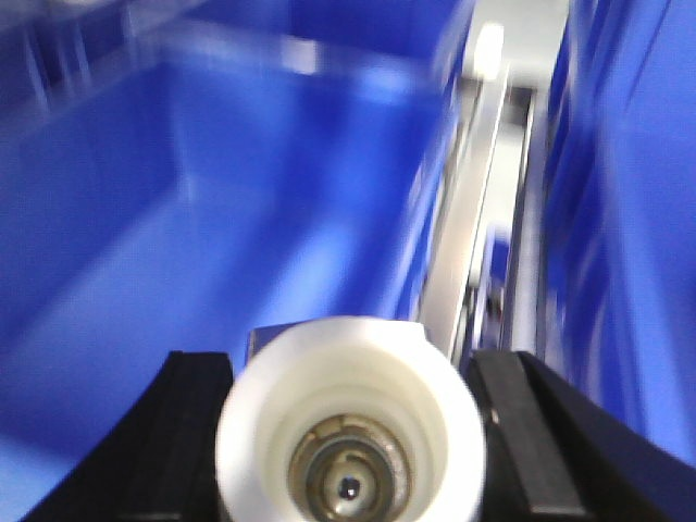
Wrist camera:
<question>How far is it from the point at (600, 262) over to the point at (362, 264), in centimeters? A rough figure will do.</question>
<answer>roughly 24 centimetres</answer>
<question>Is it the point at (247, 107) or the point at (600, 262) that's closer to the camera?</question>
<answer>It looks like the point at (600, 262) is nearer.</answer>
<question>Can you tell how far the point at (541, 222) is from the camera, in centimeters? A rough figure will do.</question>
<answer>Roughly 58 centimetres.</answer>
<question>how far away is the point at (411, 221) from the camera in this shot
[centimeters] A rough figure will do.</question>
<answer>Depth: 34 centimetres.</answer>
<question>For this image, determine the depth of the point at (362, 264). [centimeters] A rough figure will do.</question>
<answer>Its depth is about 54 centimetres.</answer>
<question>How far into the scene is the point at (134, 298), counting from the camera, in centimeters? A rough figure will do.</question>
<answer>49 centimetres.</answer>
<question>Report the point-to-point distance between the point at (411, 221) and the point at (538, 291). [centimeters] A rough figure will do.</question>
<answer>Looks like 23 centimetres.</answer>
